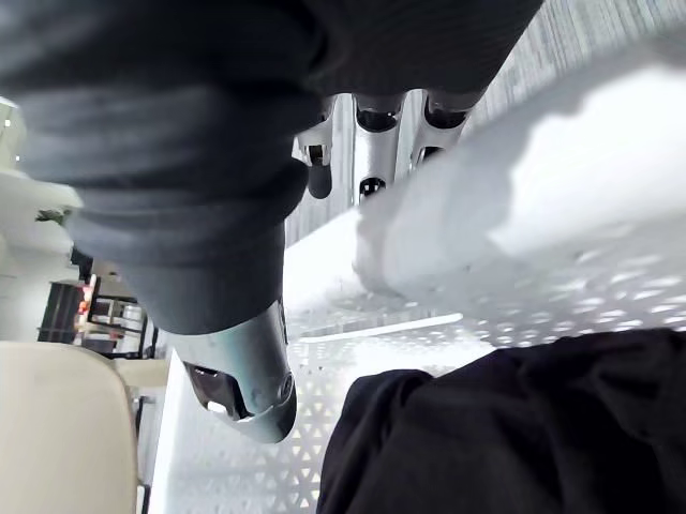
**Question:** What's the distance from my viewpoint to point (521,196)? I need it in millimeters.
**Answer:** That's 70 mm.

**Question:** What's the depth to point (259,25)? I need it in millimeters.
**Answer:** I'd say 44 mm.

**Question:** What's the depth to point (585,374)? I need it in millimeters.
**Answer:** Close to 142 mm.

**Question:** How far is point (590,305) from where the picture was taken? I need it in millimeters.
**Answer:** Close to 107 mm.

